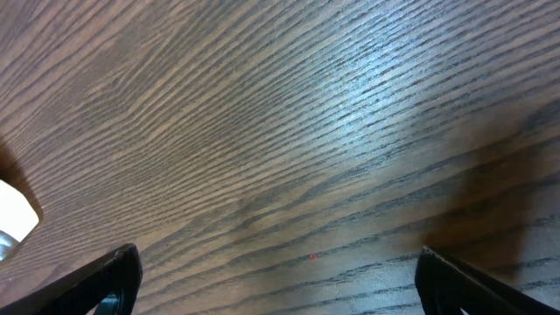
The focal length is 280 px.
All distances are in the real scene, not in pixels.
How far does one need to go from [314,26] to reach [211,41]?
0.050 metres

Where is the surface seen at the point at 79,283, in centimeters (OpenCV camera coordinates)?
(-4.7, 3.0, 6.6)

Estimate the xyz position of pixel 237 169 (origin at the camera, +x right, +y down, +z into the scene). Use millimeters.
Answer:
(-19, 6, 135)

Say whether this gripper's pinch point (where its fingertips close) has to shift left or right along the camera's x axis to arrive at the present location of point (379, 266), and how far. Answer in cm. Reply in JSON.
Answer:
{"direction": "right", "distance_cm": 4.1}

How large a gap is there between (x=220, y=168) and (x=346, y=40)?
0.263 feet

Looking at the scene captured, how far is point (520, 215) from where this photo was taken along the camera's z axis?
0.091 meters

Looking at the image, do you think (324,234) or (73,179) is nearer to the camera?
(324,234)

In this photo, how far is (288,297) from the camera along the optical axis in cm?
13.4

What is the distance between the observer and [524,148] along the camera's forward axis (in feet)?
0.287

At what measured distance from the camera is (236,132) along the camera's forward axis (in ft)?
0.433

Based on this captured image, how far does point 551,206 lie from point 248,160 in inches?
4.28

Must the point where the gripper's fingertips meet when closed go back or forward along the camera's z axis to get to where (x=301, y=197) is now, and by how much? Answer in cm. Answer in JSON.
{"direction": "forward", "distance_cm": 2.8}

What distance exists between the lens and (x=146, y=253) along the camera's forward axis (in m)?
0.173

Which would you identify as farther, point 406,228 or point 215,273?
point 215,273

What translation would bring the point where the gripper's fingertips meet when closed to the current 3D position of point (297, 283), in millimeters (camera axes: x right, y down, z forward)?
(10, 24, 35)

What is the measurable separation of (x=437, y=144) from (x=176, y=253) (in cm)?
14.3

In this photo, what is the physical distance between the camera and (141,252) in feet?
0.573

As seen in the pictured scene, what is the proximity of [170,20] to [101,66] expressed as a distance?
0.192 ft

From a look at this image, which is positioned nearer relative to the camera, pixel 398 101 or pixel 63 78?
pixel 398 101

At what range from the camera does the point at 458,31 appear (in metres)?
0.090

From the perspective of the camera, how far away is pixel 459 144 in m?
0.095

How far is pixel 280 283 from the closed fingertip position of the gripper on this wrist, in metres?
0.047

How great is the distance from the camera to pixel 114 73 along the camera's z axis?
162mm

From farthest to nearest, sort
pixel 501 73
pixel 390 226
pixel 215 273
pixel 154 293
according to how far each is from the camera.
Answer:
pixel 154 293 > pixel 215 273 > pixel 390 226 > pixel 501 73

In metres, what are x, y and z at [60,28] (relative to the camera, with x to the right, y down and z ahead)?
(-0.136, -0.080, 0.177)

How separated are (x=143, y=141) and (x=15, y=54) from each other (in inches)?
5.47

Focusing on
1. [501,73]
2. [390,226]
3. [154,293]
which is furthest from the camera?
[154,293]
